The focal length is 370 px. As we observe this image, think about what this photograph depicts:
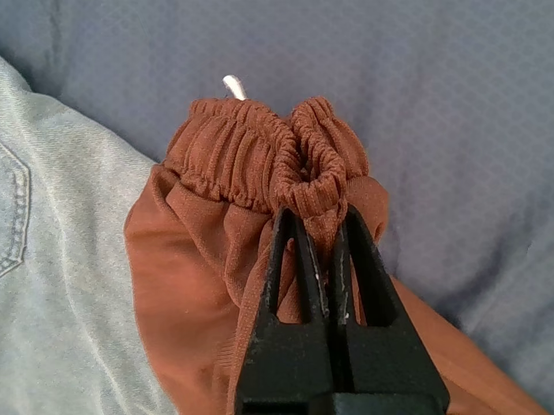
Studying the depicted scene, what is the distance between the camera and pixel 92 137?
0.775ft

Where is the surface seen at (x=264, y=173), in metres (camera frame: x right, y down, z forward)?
(-0.005, -0.013, 0.144)

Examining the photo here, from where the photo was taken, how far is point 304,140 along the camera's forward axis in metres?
0.135

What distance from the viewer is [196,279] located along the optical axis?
166 mm

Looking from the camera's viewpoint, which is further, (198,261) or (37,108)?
(37,108)

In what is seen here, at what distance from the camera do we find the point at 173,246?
166mm

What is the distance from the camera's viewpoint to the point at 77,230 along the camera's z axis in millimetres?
238

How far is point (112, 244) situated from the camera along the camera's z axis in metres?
0.235

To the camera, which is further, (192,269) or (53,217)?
(53,217)

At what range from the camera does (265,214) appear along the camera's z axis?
151 millimetres

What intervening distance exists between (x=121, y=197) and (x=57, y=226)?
0.161 ft

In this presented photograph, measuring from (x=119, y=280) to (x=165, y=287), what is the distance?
0.082 metres

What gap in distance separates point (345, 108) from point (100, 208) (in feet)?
0.527

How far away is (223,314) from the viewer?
0.553ft

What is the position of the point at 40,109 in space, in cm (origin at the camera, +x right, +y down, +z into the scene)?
(-15.0, -6.2, 23.8)

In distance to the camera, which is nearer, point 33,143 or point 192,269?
point 192,269

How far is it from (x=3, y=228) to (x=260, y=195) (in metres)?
0.203

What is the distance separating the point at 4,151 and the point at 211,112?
173 millimetres

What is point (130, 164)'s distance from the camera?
0.232 m

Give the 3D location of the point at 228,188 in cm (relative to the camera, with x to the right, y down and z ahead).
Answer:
(-2.0, -0.8, 15.3)

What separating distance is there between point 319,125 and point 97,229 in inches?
6.56
